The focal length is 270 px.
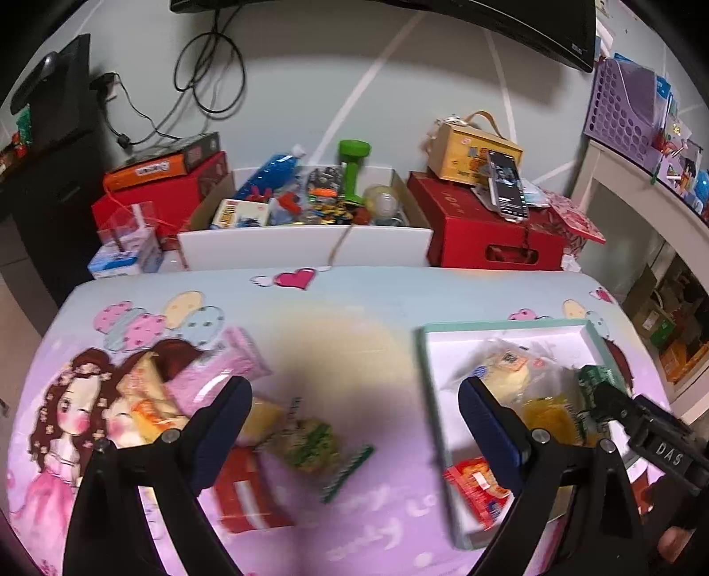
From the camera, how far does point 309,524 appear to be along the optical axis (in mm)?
163

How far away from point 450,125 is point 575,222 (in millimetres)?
388

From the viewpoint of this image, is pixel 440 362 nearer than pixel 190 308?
Yes

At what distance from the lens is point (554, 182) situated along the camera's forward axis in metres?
0.626

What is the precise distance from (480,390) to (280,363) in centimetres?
21.7

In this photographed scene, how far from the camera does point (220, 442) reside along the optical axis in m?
0.076

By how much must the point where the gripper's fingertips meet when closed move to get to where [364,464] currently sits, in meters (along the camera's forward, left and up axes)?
(0.074, -0.010, -0.101)

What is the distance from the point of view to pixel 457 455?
0.209 m

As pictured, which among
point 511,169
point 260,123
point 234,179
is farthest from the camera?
point 234,179

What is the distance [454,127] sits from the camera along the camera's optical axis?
0.453 meters

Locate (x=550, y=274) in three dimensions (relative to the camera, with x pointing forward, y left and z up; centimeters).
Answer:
(42.0, -37.7, 5.9)

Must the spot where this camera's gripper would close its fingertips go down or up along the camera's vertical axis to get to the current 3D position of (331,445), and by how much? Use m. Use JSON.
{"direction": "down", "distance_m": 0.079}

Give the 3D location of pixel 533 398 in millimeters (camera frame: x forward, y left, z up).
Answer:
(218, -181, -94)

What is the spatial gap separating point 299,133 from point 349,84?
16.8 centimetres

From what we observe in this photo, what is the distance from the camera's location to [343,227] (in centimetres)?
38.9

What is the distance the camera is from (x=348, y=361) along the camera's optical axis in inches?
10.95

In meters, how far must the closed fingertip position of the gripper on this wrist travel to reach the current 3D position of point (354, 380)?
0.139

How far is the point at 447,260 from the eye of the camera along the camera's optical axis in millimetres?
463

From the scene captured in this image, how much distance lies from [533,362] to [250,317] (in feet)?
1.043

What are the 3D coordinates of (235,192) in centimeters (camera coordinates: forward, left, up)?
(58.8, 28.9, 27.7)

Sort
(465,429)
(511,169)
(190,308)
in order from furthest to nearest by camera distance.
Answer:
(511,169) → (190,308) → (465,429)

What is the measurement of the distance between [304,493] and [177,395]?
0.472ft

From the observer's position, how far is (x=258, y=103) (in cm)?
47.5

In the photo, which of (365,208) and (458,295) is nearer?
(458,295)

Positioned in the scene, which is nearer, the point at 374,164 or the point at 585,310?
the point at 585,310

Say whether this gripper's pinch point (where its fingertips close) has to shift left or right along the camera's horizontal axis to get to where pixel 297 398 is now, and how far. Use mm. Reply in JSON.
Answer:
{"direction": "left", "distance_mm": 53}

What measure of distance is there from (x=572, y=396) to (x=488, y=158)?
0.477 meters
